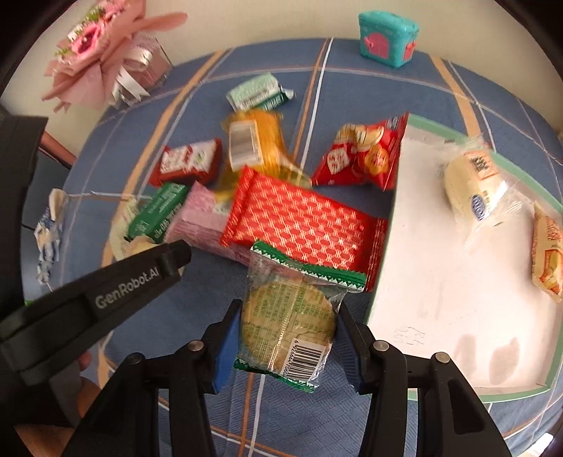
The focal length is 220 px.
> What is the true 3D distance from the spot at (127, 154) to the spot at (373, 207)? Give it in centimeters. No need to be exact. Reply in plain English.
The distance of the spot at (127, 154) from the spot at (373, 207) is about 37 centimeters.
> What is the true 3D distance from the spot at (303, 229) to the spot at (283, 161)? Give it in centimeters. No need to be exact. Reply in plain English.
The distance of the spot at (303, 229) from the spot at (283, 161) is about 6 centimeters.
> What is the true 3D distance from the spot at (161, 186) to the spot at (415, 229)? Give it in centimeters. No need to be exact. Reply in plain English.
The distance of the spot at (161, 186) from the spot at (415, 229) is about 24 centimeters.
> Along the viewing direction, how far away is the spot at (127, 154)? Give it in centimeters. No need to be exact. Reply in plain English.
From the look of it, the spot at (127, 154) is 26 centimeters from the camera.
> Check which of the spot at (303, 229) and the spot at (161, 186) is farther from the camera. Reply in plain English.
Looking at the spot at (303, 229) and the spot at (161, 186), the one further back is the spot at (161, 186).
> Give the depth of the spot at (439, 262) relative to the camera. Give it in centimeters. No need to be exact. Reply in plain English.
From the lens, the spot at (439, 262) is about 14 centimeters away.
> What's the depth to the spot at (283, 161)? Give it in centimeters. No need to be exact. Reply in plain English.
The camera is separated from the spot at (283, 161) by 16 centimeters.
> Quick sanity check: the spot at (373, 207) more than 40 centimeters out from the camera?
no
